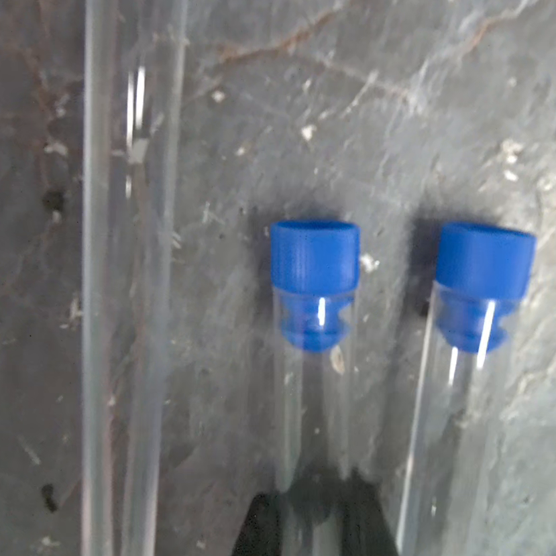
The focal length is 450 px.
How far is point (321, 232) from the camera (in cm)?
7.7
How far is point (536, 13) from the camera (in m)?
0.077
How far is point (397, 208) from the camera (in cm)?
8.4
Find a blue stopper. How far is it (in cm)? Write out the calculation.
Pixel: (487, 256)
Edges: (468, 352), (490, 226)
Apparent span = sqrt((490 - 468)^2 + (352 - 226)^2) = 128 px
Physical span: about 2.2 cm
Distance = focal length * physical span / apparent span = 450 * 2.2 / 128 = 7.7 cm
